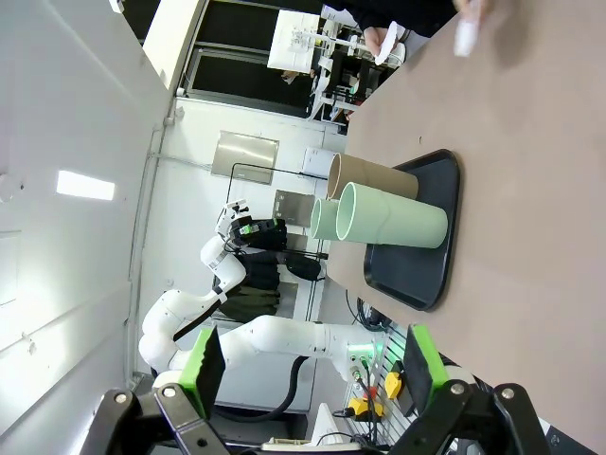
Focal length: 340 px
If I'm looking through this camera, how far away is pixel 441,72? About 55.9 cm
how far is pixel 310,184 from pixel 441,72 in real life About 393.9 cm
Give the depth of pixel 261,435 relative to the camera. About 476.8 cm
Is the camera more than 20 cm away from pixel 397,212? Yes
Give me the depth of pixel 310,184. About 447.1 cm
